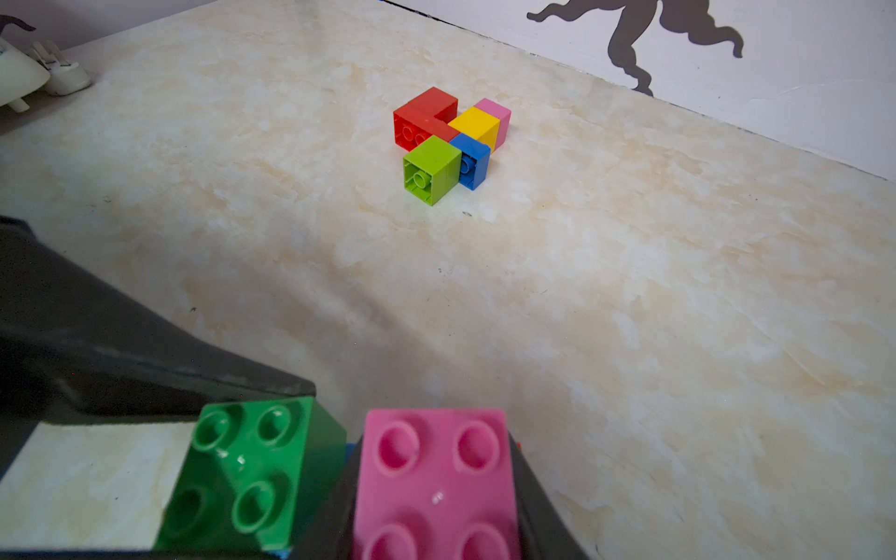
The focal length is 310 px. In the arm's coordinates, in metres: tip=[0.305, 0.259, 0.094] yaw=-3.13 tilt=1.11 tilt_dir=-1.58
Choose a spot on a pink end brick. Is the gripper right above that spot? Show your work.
Pink end brick: pixel (437, 496)
Going straight down, the gripper lands at: (438, 448)
Error right in the image ≈ -0.001 m
Error up in the image ≈ -0.013 m
Image right, in the arm's axes = (cos(yaw), sin(yaw)) = (cos(-3.13), sin(-3.13)) = (-1.000, -0.012)
Image up, in the arm's axes = (-sin(yaw), cos(yaw)) = (0.012, -1.000)
Move = error right × image right + error up × image up = -0.001 × (-1.000, -0.012) + (-0.013) × (0.012, -1.000) = (0.001, 0.013) m
Target = tip + move = (0.305, 0.259) + (0.001, 0.013) = (0.306, 0.272) m
Distance to move = √(0.001² + 0.013²) = 0.013 m
Lined up (within 0.02 m)? 0.013 < 0.02, so yes
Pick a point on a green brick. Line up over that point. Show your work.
Green brick: pixel (266, 456)
Going straight down, the gripper lands at: (438, 448)
Error right in the image ≈ -0.044 m
Error up in the image ≈ -0.004 m
Image right, in the arm's axes = (cos(yaw), sin(yaw)) = (cos(-3.13), sin(-3.13)) = (-1.000, -0.012)
Image up, in the arm's axes = (-sin(yaw), cos(yaw)) = (0.012, -1.000)
Move = error right × image right + error up × image up = -0.044 × (-1.000, -0.012) + (-0.004) × (0.012, -1.000) = (0.044, 0.005) m
Target = tip + move = (0.305, 0.259) + (0.044, 0.005) = (0.349, 0.264) m
Distance to move = √(0.044² + 0.005²) = 0.044 m
Lined up before the move (within 0.02 m)? 0.044 ≥ 0.02, so no
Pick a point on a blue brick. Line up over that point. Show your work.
Blue brick: pixel (477, 152)
Going straight down, the gripper lands at: (438, 448)
Error right in the image ≈ 0.033 m
Error up in the image ≈ 0.212 m
Image right, in the arm's axes = (cos(yaw), sin(yaw)) = (cos(-3.13), sin(-3.13)) = (-1.000, -0.012)
Image up, in the arm's axes = (-sin(yaw), cos(yaw)) = (0.012, -1.000)
Move = error right × image right + error up × image up = 0.033 × (-1.000, -0.012) + 0.212 × (0.012, -1.000) = (-0.030, -0.212) m
Target = tip + move = (0.305, 0.259) + (-0.030, -0.212) = (0.275, 0.047) m
Distance to move = √((-0.030)² + (-0.212)²) = 0.214 m
Lined up before the move (within 0.02 m)? 0.214 ≥ 0.02, so no
